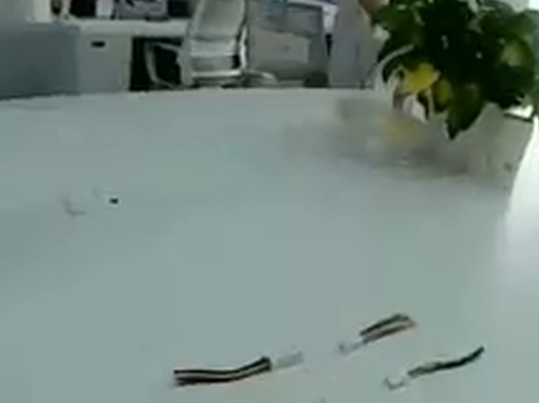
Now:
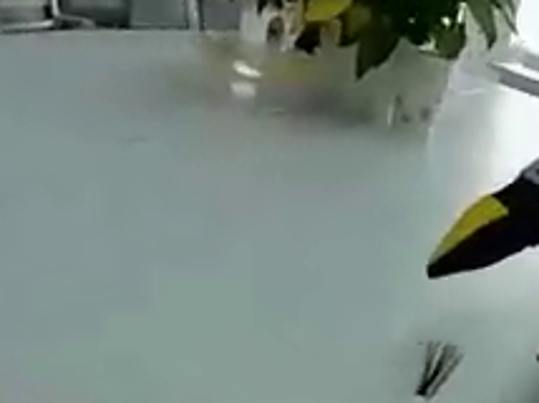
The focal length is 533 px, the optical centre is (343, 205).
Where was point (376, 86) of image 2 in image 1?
[470, 144]
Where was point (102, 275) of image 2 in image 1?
[216, 252]
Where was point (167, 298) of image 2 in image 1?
[250, 267]
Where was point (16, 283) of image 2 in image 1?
[165, 250]
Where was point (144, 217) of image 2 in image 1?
[255, 226]
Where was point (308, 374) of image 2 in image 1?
[312, 312]
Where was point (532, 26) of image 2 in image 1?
out of view
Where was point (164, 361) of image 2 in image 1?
[234, 293]
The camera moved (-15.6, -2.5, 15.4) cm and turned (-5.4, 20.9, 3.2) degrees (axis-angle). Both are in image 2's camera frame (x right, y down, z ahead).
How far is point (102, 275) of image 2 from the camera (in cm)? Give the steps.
Match in image 1: (216, 252)
Lens distortion: too large to triangulate
Depth ≈ 26.5 cm
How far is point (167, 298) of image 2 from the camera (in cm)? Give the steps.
Match in image 1: (250, 267)
Lens distortion: too large to triangulate
Depth ≈ 26.3 cm
